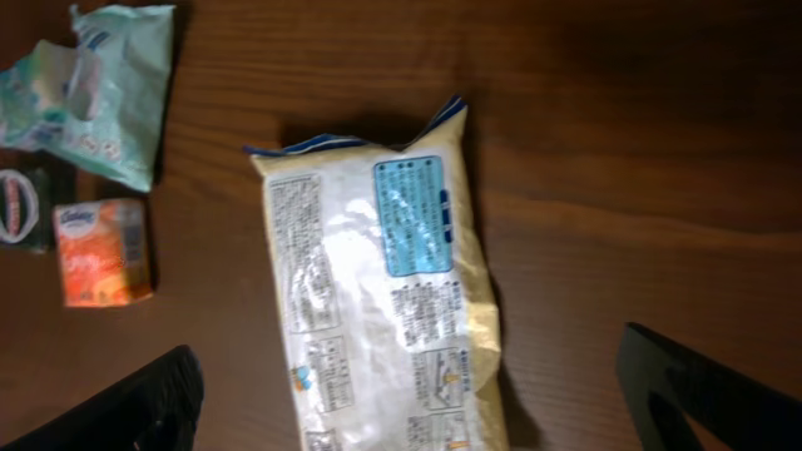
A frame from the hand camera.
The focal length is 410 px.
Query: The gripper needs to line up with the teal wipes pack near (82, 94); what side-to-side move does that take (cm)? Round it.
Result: 20 cm to the left
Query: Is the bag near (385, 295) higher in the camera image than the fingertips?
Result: yes
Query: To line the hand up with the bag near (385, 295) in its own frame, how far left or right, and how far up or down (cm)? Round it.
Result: 1 cm to the left; 5 cm down
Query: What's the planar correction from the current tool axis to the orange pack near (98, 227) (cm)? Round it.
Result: 20 cm to the left; 4 cm down
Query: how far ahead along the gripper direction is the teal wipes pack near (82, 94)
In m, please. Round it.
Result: about 0.20 m
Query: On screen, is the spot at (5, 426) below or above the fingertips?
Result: below
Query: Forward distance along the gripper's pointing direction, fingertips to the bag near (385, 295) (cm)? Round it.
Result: about 10 cm
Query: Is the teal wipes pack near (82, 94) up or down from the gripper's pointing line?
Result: up
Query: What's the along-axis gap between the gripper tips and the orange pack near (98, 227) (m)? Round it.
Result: about 0.17 m
